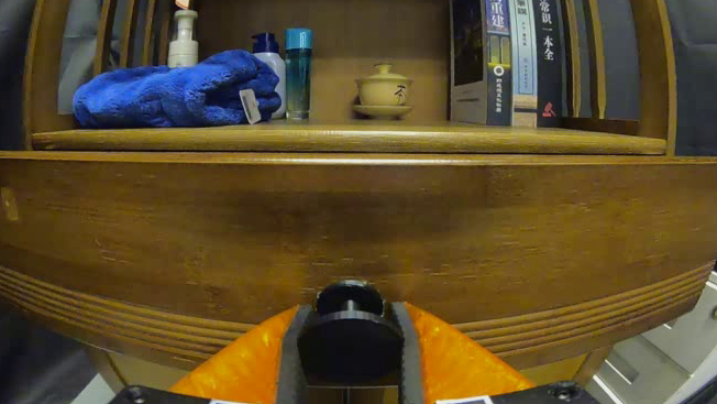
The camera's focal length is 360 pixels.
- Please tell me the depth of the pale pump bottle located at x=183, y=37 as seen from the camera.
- 44.1 centimeters
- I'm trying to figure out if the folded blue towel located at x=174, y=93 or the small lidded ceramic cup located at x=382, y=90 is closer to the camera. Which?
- The folded blue towel
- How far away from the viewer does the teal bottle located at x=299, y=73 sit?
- 48.4 centimeters
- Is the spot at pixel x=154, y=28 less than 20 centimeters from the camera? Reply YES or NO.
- NO
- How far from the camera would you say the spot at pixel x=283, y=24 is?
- 53.9 centimeters
